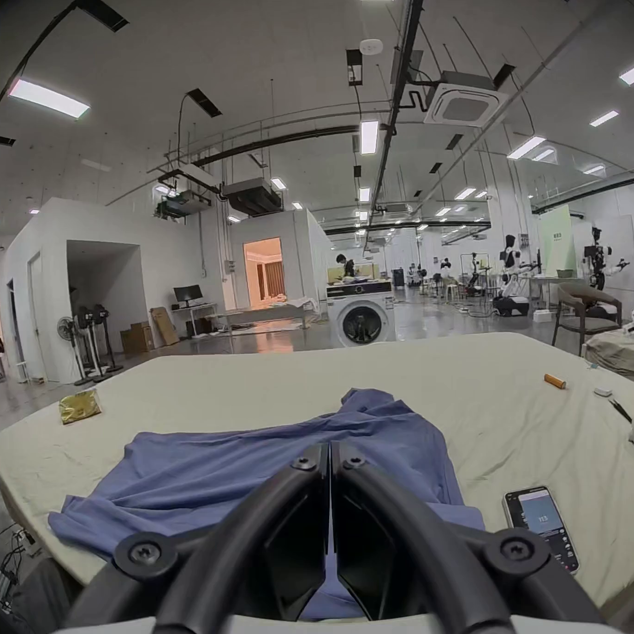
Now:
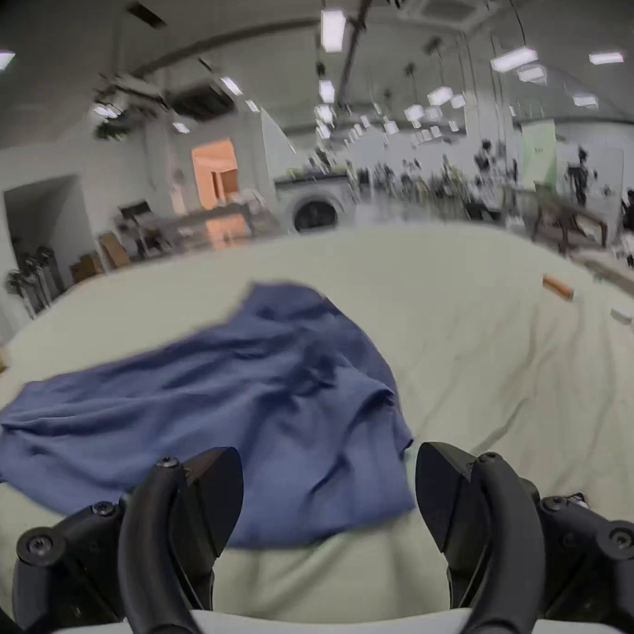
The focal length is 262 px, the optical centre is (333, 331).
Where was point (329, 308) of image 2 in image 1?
[403, 406]
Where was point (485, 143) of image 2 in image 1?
[509, 238]
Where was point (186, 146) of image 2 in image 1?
[238, 239]
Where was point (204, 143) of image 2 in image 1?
[255, 238]
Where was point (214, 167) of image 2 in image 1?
[261, 260]
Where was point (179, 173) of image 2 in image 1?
[230, 264]
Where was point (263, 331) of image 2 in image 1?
[367, 418]
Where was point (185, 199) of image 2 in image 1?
[235, 290]
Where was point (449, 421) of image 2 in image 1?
[474, 460]
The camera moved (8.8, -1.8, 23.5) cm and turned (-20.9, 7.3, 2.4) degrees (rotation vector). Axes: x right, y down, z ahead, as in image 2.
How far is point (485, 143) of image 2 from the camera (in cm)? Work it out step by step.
In image 1: (509, 238)
Lens distortion: too large to triangulate
Depth by eye ≈ 335.5 cm
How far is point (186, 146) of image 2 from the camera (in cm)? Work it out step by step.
In image 1: (238, 239)
Lens distortion: too large to triangulate
Depth by eye ≈ 502.5 cm
